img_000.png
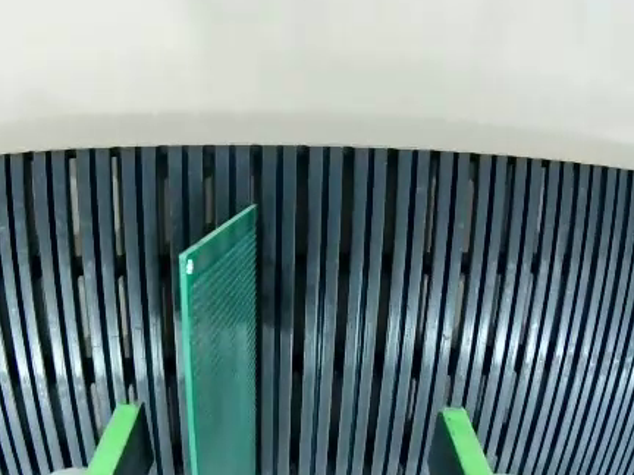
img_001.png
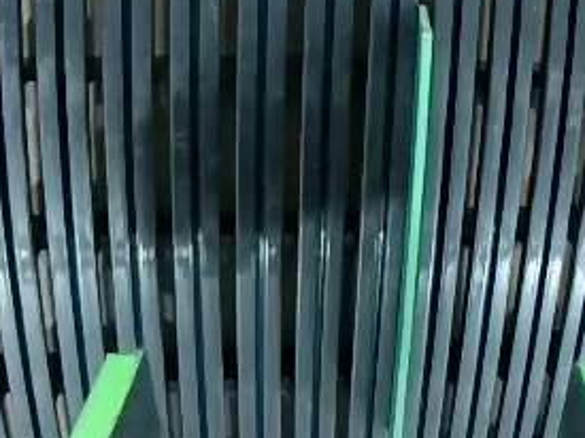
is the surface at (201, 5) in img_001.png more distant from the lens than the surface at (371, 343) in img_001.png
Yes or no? no
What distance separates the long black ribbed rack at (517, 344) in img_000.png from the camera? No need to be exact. 21cm
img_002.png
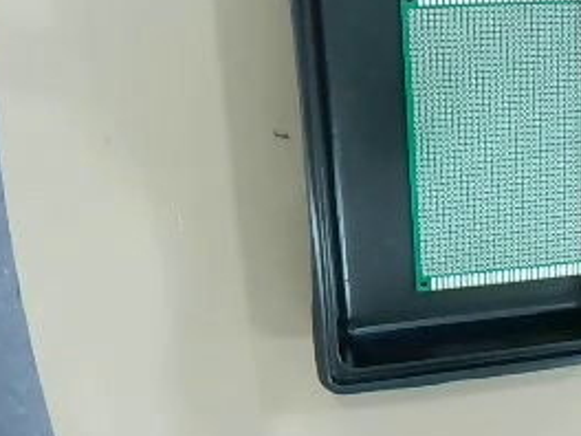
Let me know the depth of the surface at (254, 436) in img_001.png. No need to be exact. 21cm
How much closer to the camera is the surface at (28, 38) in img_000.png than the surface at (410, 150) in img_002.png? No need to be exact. 13cm
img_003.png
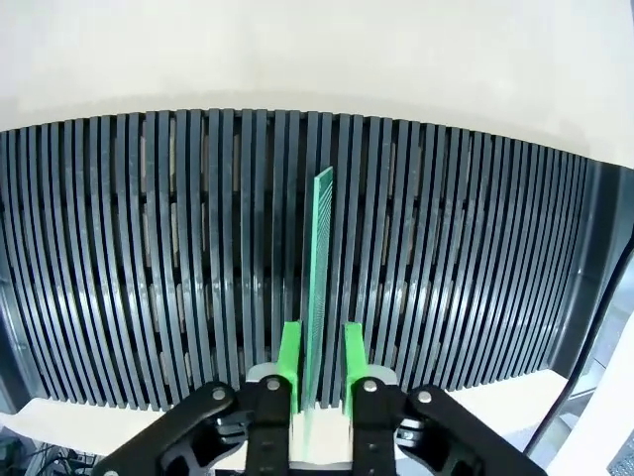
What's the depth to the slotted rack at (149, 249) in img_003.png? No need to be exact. 17cm
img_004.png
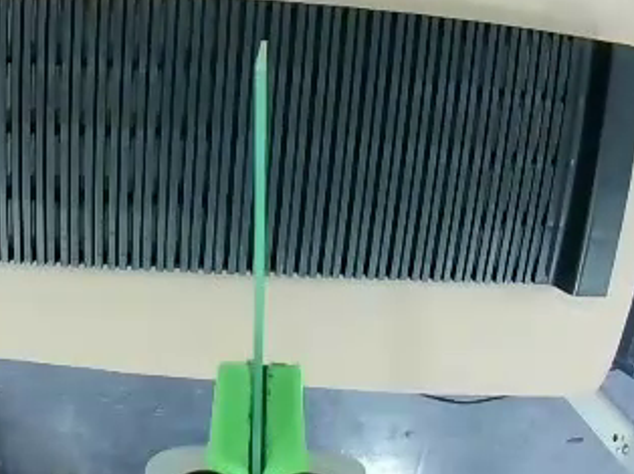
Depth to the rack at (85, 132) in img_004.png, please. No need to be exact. 43cm
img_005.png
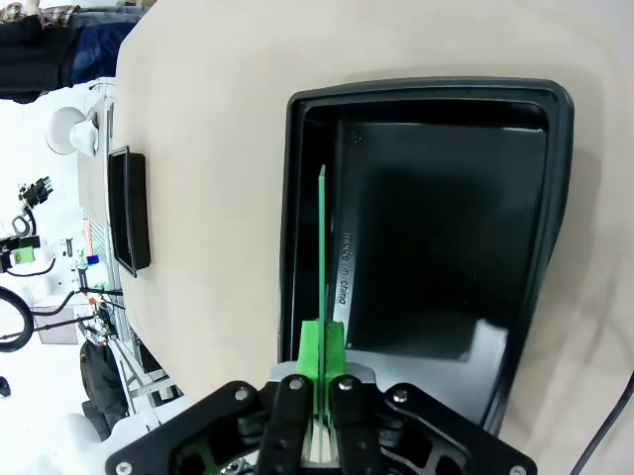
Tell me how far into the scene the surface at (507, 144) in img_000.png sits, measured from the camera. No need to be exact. 21cm
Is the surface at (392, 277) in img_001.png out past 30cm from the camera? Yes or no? no
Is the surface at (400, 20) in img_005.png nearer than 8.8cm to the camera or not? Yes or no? no
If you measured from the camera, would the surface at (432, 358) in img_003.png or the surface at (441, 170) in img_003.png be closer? the surface at (441, 170) in img_003.png
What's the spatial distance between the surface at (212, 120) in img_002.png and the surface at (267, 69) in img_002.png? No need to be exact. 3cm
